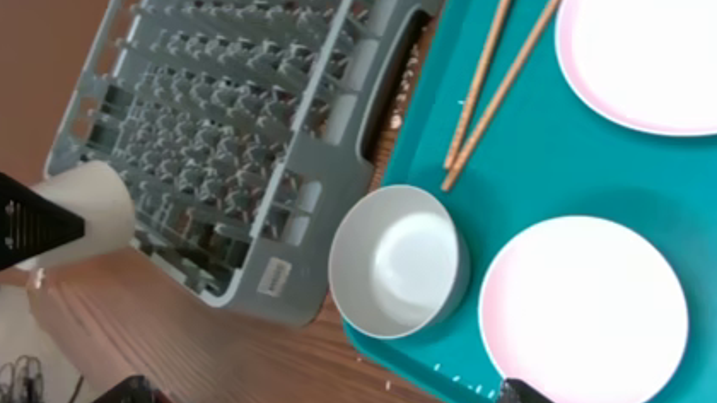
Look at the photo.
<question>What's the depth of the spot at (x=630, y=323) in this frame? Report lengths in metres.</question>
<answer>about 0.351 metres</answer>
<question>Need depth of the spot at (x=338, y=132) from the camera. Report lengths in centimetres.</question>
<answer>about 49.4 centimetres</answer>
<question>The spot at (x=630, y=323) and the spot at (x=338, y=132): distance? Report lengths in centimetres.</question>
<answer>about 27.1 centimetres</answer>
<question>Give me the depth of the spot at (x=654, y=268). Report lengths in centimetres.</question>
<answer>about 33.2 centimetres</answer>
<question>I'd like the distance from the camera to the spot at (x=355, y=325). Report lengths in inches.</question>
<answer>about 17.2 inches</answer>
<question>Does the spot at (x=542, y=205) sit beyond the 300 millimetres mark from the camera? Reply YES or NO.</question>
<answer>YES</answer>
